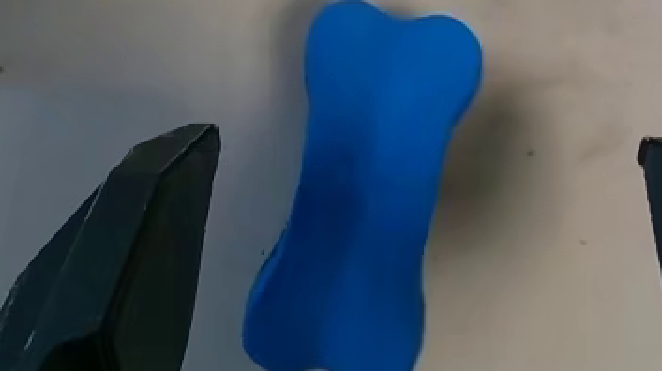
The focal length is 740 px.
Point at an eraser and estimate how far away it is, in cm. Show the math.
Pixel: (361, 216)
Edge pixels: (324, 370), (403, 18)
Size in pixels = sqrt((403 - 324)^2 + (370 - 18)^2) = 361 px
True size: about 6.1 cm
Distance from the camera = focal length * true size / size in pixels = 740 * 6.1 / 361 = 12.5 cm
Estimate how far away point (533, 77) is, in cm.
14.3
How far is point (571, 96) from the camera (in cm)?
14.3
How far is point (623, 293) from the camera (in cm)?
13.9
